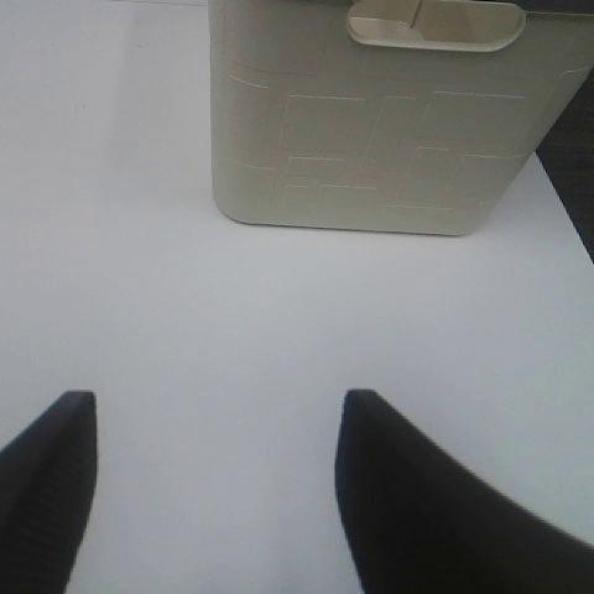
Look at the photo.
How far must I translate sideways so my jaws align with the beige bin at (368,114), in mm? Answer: 92 to the right
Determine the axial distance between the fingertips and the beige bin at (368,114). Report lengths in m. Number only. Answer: 0.265
